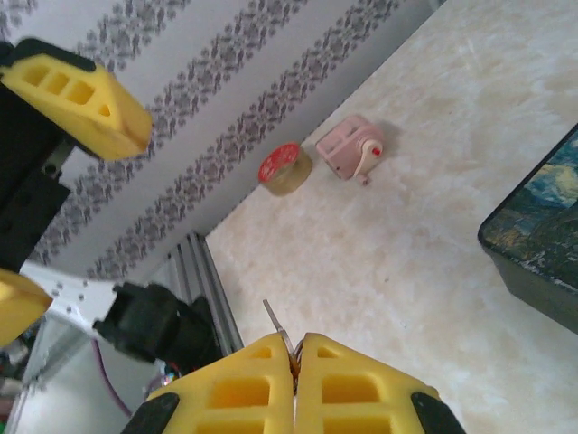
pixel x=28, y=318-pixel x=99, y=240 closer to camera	pixel x=28, y=318
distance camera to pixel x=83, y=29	21.9 inches
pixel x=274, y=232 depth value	23.0 inches
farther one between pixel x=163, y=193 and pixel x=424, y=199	pixel x=163, y=193
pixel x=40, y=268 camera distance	17.1 inches
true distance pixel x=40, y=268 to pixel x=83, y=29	15.1 inches
